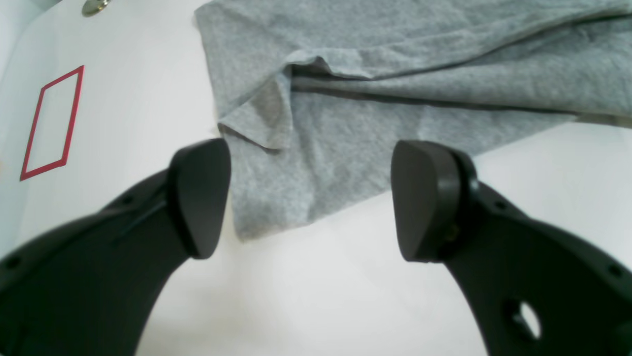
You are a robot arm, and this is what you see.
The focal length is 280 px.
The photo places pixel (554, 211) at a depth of 17.2 cm.
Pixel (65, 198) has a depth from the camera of 33.3 cm.
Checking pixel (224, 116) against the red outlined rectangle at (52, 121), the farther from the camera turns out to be the red outlined rectangle at (52, 121).
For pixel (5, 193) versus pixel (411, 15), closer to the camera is pixel (411, 15).
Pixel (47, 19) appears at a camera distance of 55.2 cm.
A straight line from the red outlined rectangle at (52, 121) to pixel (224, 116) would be 31.0 cm long.
